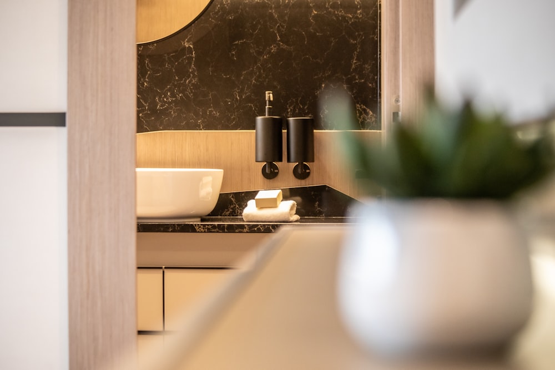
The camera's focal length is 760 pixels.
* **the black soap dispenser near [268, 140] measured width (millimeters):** 61
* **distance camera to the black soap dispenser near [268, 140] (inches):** 68.4
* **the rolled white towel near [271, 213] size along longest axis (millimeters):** 117
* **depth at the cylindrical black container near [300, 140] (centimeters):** 174.7
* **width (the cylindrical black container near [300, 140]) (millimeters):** 62
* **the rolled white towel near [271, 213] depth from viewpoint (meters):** 1.600
